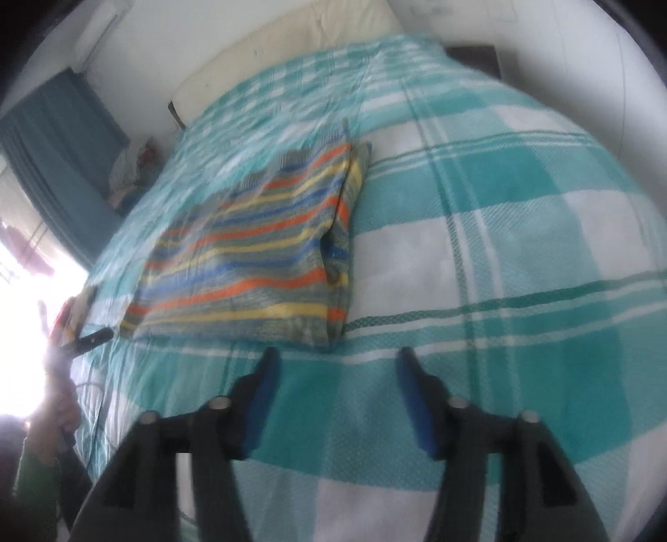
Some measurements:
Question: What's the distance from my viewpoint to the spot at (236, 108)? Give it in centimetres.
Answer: ~109.1 cm.

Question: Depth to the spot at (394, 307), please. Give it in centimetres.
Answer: ~14.8 cm.

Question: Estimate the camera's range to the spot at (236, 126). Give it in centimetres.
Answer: ~94.5 cm.

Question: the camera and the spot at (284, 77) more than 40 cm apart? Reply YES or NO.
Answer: YES.

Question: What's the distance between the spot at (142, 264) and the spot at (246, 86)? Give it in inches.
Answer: ~51.7 in.

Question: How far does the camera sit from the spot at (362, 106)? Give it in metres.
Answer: ~0.351 m.

